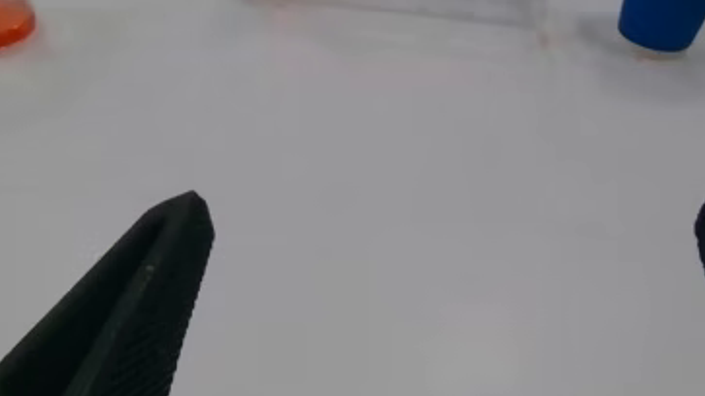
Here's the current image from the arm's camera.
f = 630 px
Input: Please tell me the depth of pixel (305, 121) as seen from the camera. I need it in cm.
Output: It's 40.1 cm away.
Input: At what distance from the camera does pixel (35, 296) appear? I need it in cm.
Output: About 28.6 cm.
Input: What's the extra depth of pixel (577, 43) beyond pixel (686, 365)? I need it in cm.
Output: About 23.2 cm.
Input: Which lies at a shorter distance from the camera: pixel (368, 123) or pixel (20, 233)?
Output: I'd say pixel (20, 233).
